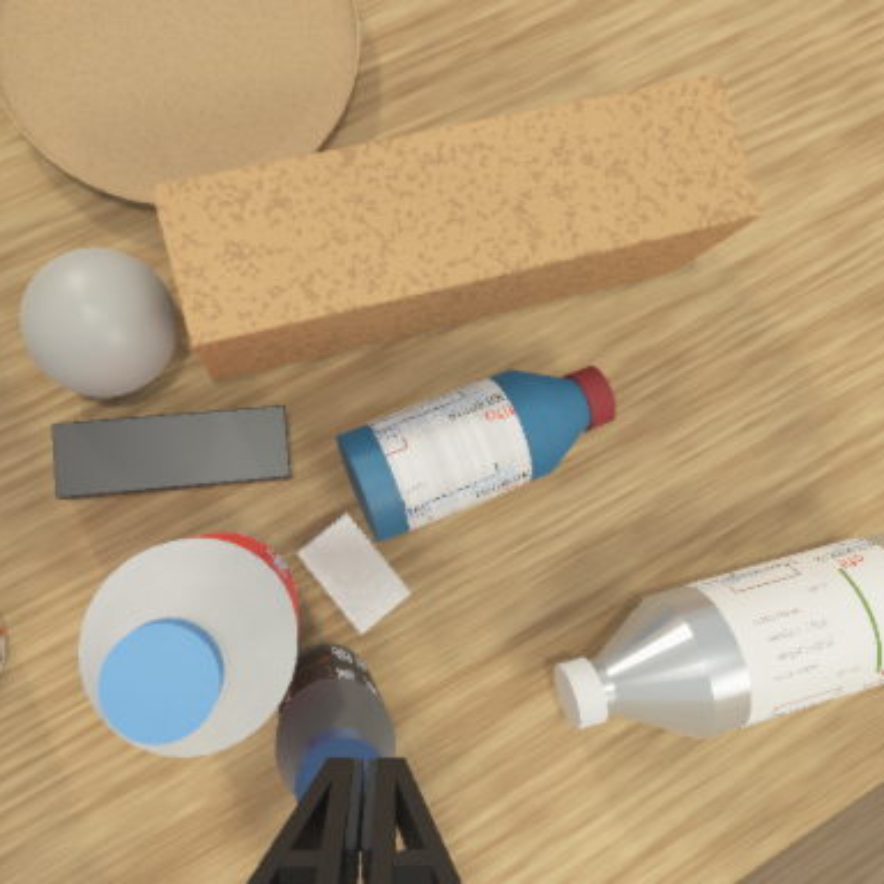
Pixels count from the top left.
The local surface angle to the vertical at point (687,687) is 59 deg.
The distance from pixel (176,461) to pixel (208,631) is 15.9 centimeters.
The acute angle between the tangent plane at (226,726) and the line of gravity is 30 deg.
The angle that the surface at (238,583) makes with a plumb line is 30 deg.
